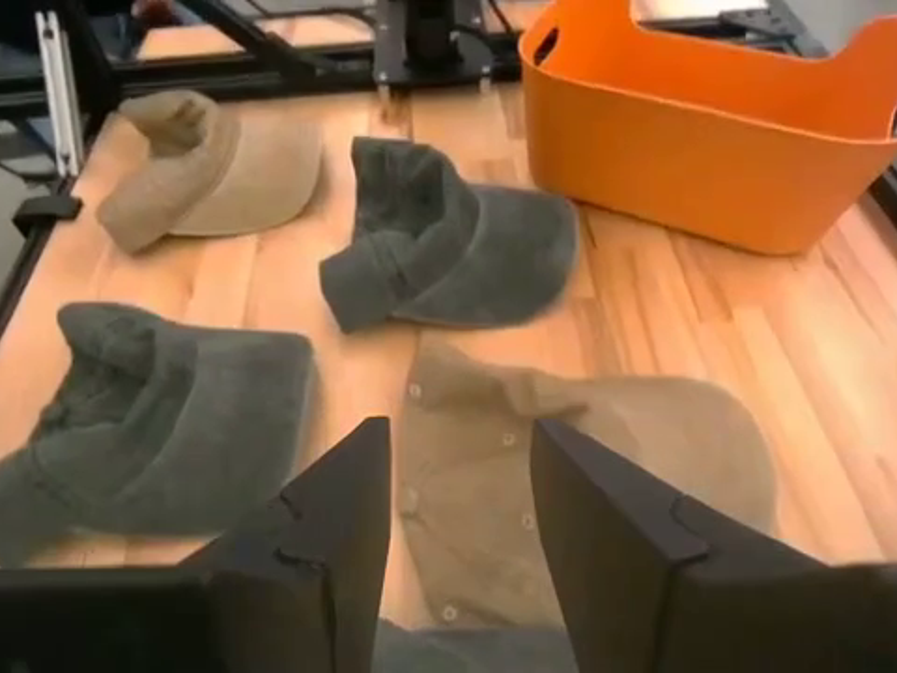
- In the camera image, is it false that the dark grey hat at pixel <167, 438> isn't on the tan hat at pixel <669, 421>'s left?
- yes
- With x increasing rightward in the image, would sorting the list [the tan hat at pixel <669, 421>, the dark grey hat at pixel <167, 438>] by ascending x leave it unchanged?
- no
